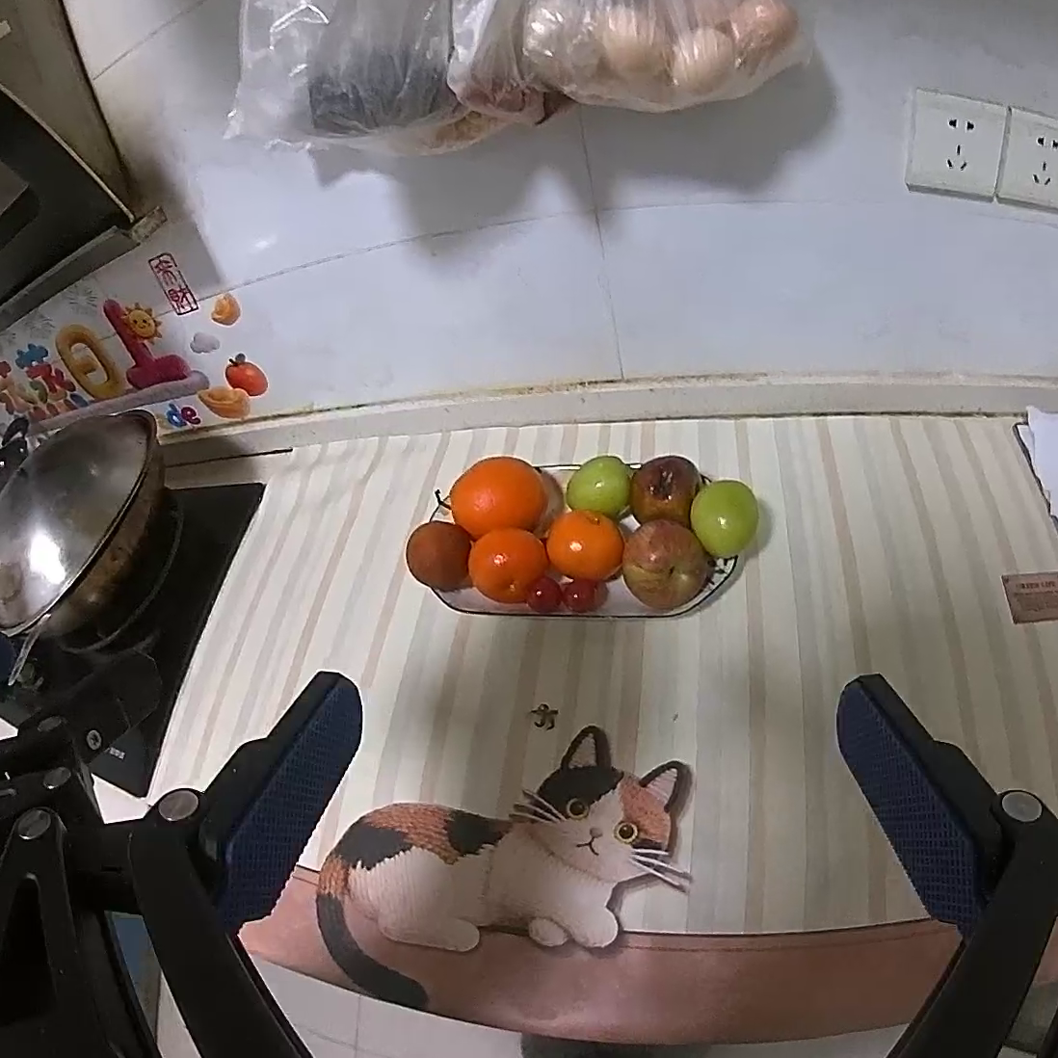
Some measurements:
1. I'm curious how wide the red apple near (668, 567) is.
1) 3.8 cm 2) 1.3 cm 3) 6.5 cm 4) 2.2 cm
3
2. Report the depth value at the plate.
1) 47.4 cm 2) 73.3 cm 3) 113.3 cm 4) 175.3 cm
1
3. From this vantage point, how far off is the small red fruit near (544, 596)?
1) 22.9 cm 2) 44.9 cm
2
